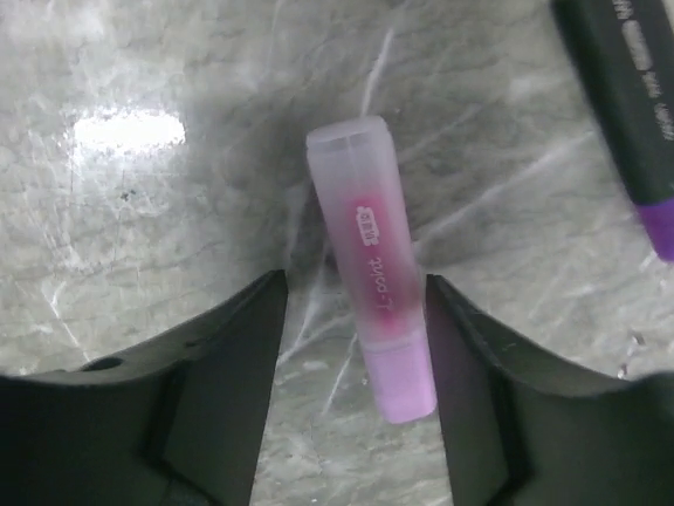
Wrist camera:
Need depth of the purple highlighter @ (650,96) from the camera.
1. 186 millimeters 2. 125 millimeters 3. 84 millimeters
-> 2.
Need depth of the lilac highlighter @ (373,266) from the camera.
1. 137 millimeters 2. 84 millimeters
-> 1.
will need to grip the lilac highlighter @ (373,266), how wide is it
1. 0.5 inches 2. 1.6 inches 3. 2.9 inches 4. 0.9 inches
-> 4.
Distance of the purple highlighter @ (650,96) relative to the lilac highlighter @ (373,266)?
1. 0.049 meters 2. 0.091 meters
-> 2.
